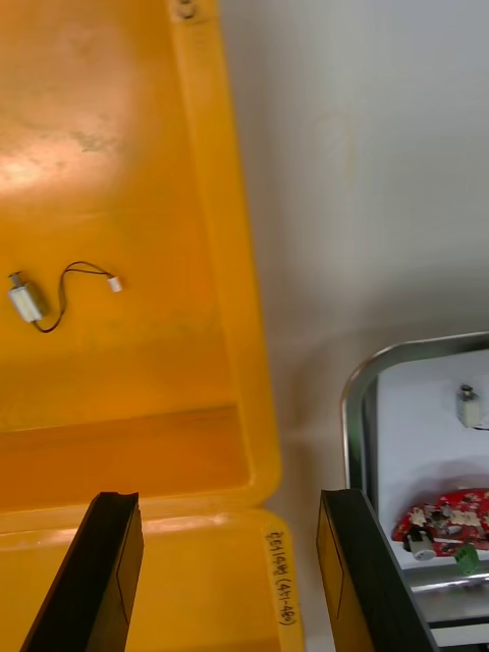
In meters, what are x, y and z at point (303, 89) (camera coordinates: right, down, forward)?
(0.033, -0.110, 0.192)

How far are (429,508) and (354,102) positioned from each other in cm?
26.8

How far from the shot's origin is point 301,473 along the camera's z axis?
287mm

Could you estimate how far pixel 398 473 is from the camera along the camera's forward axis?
283mm

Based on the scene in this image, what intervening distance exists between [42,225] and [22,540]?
17.5cm

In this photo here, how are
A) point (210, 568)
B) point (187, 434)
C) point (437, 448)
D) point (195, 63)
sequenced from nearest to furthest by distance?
point (195, 63) → point (187, 434) → point (437, 448) → point (210, 568)

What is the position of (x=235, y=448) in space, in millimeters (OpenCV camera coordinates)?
(1, 76, 230)

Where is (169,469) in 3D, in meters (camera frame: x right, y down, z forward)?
(-0.036, 0.086, 0.223)

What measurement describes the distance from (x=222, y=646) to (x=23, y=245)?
1.290 feet

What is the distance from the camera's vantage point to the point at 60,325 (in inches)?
9.47

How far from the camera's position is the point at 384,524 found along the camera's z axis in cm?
30.4

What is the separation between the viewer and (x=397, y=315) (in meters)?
0.24

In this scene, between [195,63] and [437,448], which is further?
[437,448]

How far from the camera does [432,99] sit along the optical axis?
19.4 centimetres

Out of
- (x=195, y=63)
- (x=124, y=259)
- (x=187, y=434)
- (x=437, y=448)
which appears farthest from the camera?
(x=437, y=448)

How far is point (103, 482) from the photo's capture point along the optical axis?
0.728 feet

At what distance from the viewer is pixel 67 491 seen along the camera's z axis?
0.720 ft

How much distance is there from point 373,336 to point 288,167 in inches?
4.43

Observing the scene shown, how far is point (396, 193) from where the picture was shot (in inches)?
8.32

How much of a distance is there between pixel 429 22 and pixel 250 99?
88 mm

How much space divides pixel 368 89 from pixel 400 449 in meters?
0.22

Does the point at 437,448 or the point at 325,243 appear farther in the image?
the point at 437,448
